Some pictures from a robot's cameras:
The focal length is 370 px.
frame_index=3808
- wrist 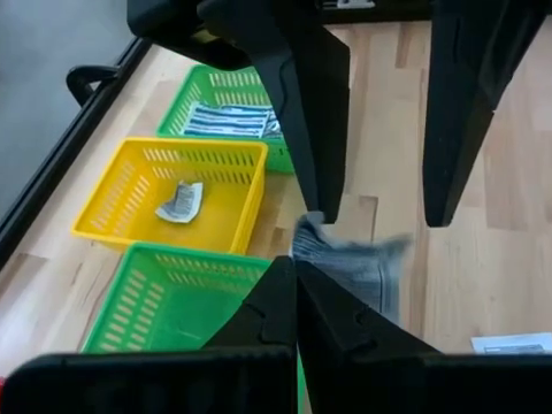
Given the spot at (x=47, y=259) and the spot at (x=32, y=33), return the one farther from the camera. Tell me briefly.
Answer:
My answer is the spot at (x=32, y=33).
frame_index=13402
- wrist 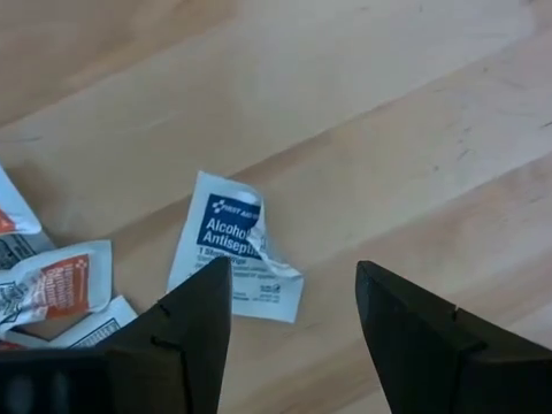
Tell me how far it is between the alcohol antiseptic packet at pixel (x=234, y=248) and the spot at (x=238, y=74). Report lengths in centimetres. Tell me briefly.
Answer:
Looks like 5.8 centimetres.
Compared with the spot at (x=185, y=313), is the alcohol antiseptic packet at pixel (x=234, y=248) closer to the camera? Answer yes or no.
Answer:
no
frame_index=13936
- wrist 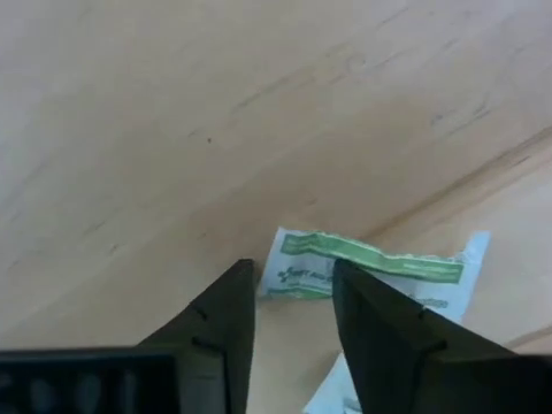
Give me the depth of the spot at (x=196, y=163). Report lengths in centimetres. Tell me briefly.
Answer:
About 9.9 centimetres from the camera.
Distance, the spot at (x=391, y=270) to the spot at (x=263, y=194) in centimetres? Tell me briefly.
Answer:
4.3 centimetres
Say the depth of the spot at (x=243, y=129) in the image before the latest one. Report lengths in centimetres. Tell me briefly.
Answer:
It's about 12.1 centimetres away.
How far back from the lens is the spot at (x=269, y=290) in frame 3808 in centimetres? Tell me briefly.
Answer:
Roughly 8.4 centimetres from the viewpoint.
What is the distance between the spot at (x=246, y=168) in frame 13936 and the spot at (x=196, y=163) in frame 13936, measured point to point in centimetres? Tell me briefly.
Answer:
Close to 1.4 centimetres.
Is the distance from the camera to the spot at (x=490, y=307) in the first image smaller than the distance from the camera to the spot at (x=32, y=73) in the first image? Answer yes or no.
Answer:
yes
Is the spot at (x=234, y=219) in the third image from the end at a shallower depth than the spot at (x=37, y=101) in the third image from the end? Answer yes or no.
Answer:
yes
